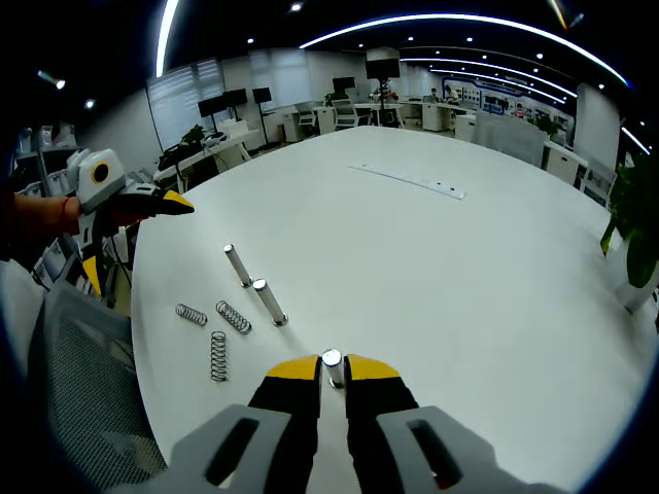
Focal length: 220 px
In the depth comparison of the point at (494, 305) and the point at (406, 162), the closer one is the point at (494, 305).
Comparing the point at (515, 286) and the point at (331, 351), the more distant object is the point at (515, 286).
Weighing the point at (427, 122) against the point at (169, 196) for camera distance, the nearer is the point at (169, 196).
